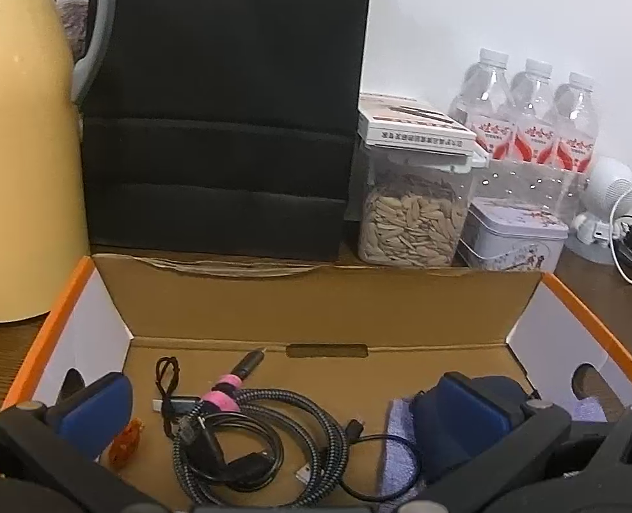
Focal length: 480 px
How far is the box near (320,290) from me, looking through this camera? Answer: 31.3 centimetres
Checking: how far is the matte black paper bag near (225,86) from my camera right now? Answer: 39.5 centimetres
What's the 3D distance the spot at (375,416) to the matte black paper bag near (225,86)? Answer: 29.6 centimetres
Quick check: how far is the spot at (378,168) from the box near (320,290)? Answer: 16.2 centimetres
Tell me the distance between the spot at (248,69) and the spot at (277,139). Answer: 6.8 centimetres
